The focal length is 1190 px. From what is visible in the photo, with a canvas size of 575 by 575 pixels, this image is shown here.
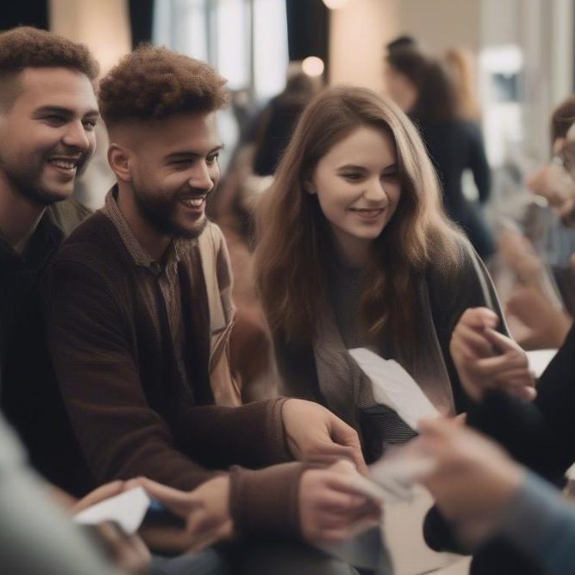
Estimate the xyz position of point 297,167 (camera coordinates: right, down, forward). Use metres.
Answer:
(0.02, -0.27, 2.64)

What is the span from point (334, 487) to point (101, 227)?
2.56 ft

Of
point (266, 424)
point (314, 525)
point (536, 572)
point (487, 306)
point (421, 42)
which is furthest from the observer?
point (421, 42)

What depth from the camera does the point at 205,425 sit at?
7.03 feet

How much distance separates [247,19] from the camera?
1116 centimetres

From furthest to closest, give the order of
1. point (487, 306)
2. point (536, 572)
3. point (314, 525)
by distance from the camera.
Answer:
1. point (487, 306)
2. point (314, 525)
3. point (536, 572)

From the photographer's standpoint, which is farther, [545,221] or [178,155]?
[545,221]

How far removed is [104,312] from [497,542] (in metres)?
0.85

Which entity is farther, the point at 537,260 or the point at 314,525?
the point at 537,260

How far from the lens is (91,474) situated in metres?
2.10

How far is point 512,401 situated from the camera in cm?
194

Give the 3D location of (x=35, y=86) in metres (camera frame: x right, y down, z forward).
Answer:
(-0.48, -0.38, 2.26)

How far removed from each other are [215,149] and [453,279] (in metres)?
0.59

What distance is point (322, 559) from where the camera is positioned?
72.0 inches

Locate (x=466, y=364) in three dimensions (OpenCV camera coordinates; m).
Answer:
(0.29, 0.13, 1.93)

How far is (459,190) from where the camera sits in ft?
16.1

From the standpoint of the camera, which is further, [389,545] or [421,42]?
[421,42]

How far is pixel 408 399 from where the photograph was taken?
167 cm

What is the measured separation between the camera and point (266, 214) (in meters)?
2.70

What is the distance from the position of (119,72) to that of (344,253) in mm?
709

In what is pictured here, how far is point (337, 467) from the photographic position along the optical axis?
171 cm

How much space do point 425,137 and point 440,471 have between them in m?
3.81

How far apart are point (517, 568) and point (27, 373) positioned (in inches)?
38.4
